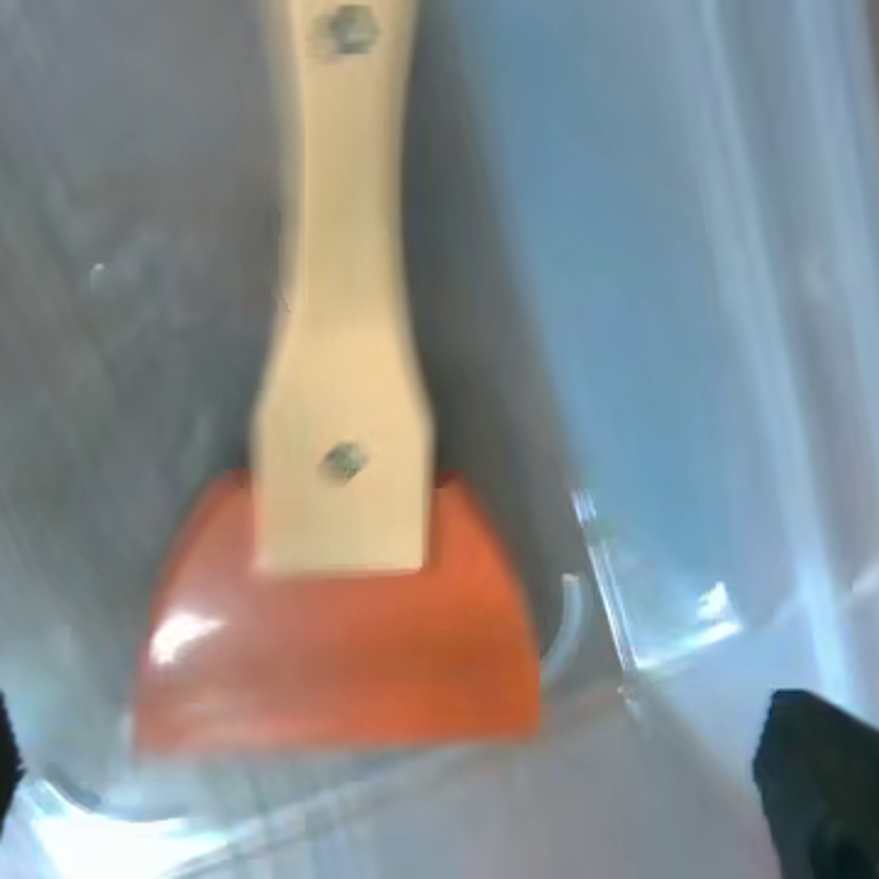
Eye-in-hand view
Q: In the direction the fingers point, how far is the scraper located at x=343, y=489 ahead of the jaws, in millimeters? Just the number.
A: 81
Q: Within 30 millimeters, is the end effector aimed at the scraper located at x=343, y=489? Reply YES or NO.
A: YES.
